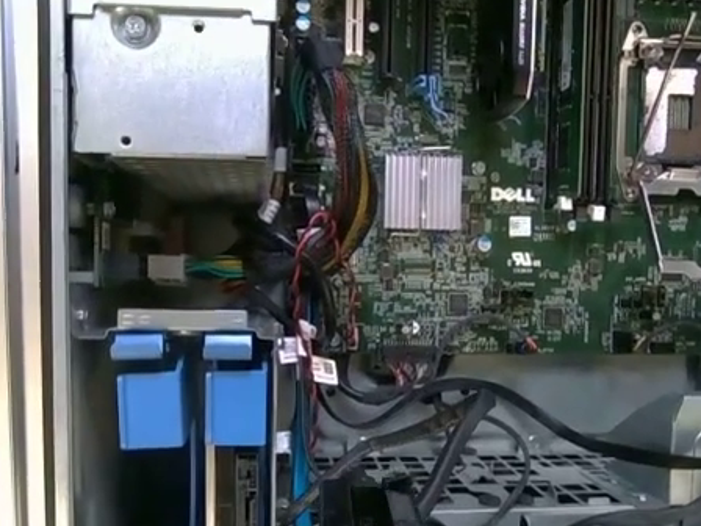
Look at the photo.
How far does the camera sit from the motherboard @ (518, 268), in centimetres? 37.1
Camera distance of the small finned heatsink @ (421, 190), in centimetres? 35.4
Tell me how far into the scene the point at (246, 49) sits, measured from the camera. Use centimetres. 20.5
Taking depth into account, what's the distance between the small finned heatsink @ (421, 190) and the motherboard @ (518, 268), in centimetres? 7.5
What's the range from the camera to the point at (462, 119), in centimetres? 36.6
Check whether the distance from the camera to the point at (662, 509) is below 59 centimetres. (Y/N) Y
